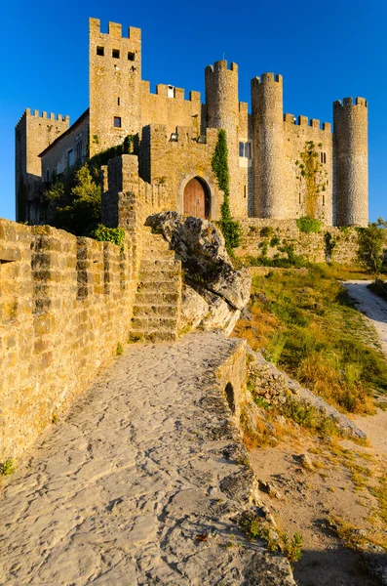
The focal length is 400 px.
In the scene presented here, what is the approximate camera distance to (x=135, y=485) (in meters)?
3.49

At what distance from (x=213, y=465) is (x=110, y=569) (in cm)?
142

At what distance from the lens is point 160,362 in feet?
23.8

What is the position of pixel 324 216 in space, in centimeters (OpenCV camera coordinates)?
(1105, -647, 3422)

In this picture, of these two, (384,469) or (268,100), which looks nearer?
(384,469)

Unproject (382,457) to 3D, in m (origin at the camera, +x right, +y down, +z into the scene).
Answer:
(3.89, 3.38, 8.32)

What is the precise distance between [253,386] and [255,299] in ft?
27.8

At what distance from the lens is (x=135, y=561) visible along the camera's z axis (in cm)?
263

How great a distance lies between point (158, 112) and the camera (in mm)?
29016

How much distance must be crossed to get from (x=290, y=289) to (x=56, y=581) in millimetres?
19049

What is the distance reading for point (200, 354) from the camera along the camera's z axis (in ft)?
25.8

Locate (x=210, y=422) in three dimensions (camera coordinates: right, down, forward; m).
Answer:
(0.20, 1.52, 4.76)

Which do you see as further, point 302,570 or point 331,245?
point 331,245

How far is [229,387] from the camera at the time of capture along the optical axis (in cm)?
759

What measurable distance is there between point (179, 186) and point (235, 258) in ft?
16.9

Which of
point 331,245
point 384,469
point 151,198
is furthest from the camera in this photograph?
point 331,245

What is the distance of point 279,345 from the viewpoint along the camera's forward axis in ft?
43.8

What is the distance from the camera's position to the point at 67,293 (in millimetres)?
5344

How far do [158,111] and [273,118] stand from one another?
8446 mm

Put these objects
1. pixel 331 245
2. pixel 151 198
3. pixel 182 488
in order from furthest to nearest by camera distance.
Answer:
pixel 331 245, pixel 151 198, pixel 182 488

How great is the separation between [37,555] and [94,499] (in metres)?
0.66

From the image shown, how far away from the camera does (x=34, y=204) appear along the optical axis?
32.2 m

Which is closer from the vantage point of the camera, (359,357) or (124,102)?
(359,357)
